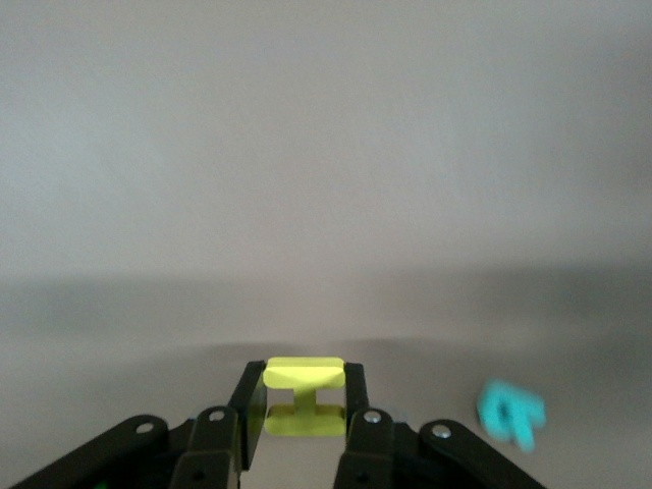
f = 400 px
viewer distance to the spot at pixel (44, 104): 8.2 inches.
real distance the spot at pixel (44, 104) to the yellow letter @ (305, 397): 8.1 inches.
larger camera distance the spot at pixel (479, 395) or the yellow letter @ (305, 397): The spot at pixel (479, 395).
